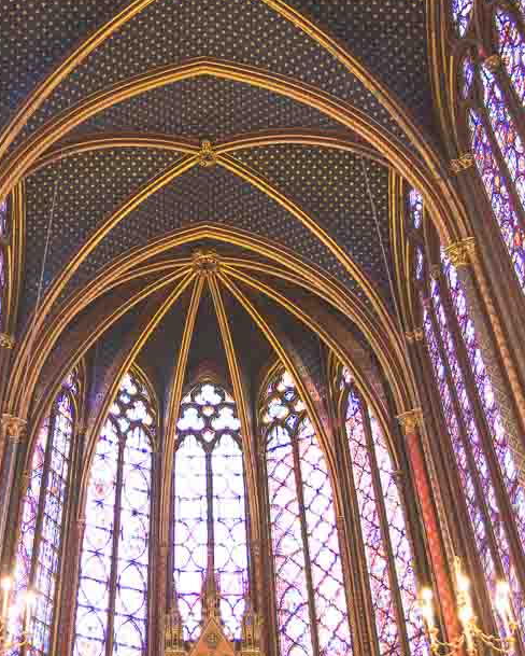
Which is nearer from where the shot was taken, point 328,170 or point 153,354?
point 328,170

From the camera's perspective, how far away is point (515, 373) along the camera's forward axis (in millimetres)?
15408

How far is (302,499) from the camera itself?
2635 cm

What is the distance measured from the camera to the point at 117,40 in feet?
65.7

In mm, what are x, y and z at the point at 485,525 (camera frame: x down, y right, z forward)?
(3574, 4020, 17864)

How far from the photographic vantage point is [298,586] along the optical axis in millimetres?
24705

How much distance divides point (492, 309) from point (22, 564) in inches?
481

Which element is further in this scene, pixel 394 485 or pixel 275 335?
pixel 275 335

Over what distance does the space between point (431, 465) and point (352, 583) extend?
4832 millimetres

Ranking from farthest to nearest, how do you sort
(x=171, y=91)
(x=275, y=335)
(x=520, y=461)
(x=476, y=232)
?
1. (x=275, y=335)
2. (x=171, y=91)
3. (x=476, y=232)
4. (x=520, y=461)

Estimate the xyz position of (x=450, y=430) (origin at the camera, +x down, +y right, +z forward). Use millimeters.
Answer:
(2113, 3851, 20280)

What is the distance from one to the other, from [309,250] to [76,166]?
6.36 metres

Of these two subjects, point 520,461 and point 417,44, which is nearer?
point 520,461

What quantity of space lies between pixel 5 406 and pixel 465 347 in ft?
33.5

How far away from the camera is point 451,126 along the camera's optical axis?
772 inches

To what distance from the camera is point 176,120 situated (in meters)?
22.5

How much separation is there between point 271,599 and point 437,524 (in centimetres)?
672

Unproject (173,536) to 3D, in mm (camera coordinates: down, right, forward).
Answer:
(5612, -2414, 25684)

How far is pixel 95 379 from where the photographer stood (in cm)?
2701

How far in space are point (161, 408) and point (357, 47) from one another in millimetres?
12366

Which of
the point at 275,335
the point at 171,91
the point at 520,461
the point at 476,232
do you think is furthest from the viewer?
the point at 275,335

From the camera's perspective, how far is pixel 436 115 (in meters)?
20.0

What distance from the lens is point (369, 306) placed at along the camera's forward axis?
2403cm
